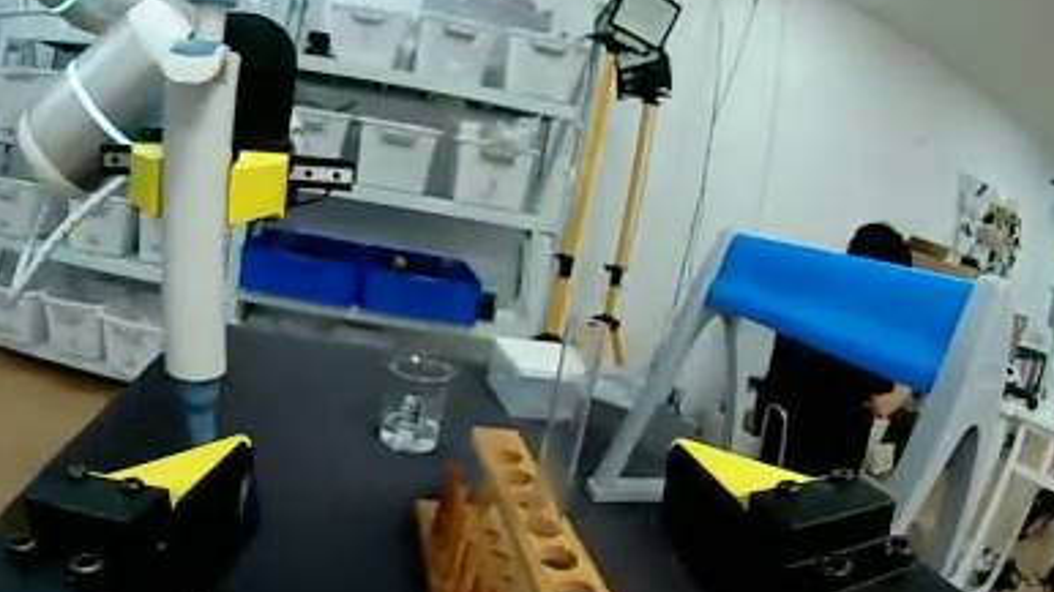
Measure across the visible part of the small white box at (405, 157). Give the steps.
True size ≈ 23.7 cm
Edge pixels: (362, 150), (429, 161)
Size in pixels = √((429 - 362)² + (161 - 150)²) = 68 px
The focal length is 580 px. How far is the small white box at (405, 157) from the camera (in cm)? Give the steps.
Distance from the camera = focal length × true size / size in pixels = 580 × 23.7 / 68 = 202.1 cm
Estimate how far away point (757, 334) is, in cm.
248.9
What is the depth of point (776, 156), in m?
2.752
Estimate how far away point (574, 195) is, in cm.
211.5
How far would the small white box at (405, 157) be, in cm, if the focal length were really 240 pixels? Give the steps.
Distance from the camera = focal length × true size / size in pixels = 240 × 23.7 / 68 = 83.6 cm
